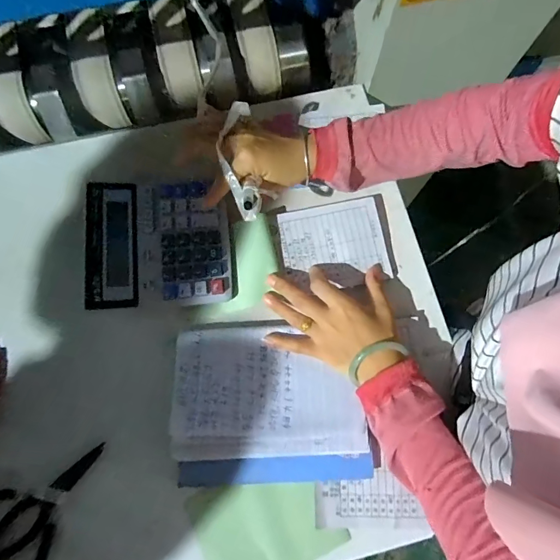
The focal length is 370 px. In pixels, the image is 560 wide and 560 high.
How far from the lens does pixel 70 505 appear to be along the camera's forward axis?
0.393m

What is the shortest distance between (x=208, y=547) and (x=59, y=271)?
35.1 centimetres

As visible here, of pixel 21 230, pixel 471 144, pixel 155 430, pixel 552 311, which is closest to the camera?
pixel 552 311

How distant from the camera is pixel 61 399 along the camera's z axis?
1.370ft

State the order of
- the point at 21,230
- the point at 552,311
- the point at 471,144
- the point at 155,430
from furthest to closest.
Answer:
the point at 21,230
the point at 155,430
the point at 471,144
the point at 552,311

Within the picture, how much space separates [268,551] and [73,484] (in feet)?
0.713

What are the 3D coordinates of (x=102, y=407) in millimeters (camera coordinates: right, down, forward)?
(-199, 143, 417)

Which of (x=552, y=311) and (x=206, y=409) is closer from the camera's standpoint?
(x=552, y=311)

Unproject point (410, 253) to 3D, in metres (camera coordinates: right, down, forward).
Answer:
(0.167, -0.034, 0.469)

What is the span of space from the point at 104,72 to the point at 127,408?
424mm

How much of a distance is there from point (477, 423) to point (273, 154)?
12.90 inches

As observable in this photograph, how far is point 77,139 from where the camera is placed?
19.02 inches

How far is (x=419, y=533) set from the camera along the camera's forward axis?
15.55 inches

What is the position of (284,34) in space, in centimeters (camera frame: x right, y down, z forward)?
(0.6, -34.1, 50.2)

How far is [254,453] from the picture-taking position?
1.273 feet

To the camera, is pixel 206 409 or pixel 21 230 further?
pixel 21 230

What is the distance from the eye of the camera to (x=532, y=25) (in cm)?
79.8

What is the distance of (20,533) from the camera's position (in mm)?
377

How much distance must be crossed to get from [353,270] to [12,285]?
41.2 centimetres

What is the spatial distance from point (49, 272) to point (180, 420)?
0.244m

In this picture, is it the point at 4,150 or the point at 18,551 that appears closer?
the point at 18,551

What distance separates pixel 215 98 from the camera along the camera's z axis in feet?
1.642

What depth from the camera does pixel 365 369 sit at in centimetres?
38.8
